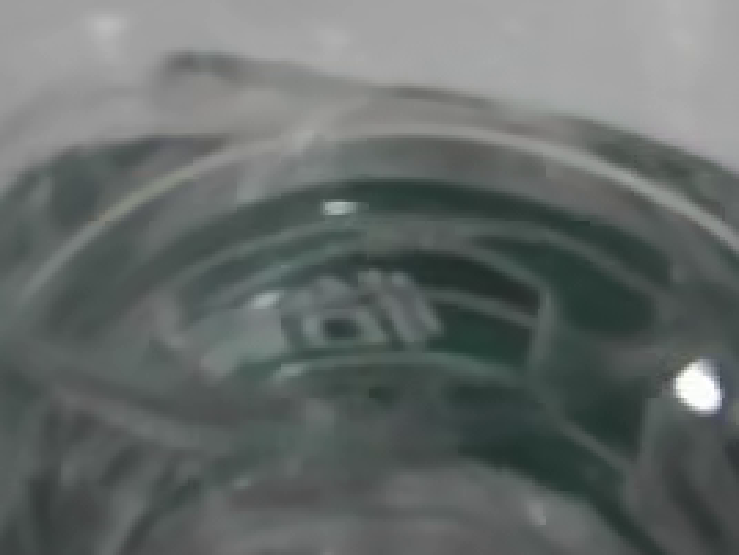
Q: distance between the spot at pixel (478, 114) and the spot at pixel (329, 67) (inches)?

1.5 inches.

From where this photo was taken, how far away is the spot at pixel (539, 67) (inches)?

11.4 inches.

depth of the spot at pixel (707, 42)
Use inches.

11.8 inches.

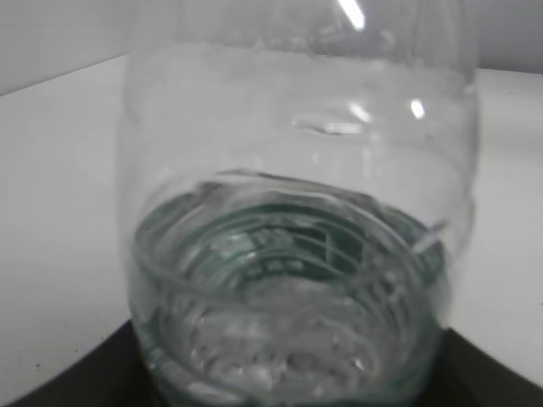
Q: distance between the spot at pixel (462, 121) and the spot at pixel (390, 184) (inches)?

5.8 inches.

From where this photo was taken, how far away is the spot at pixel (462, 121) (inches)?

15.1 inches.

depth of the spot at pixel (515, 108)
Use inches.

16.8 inches.

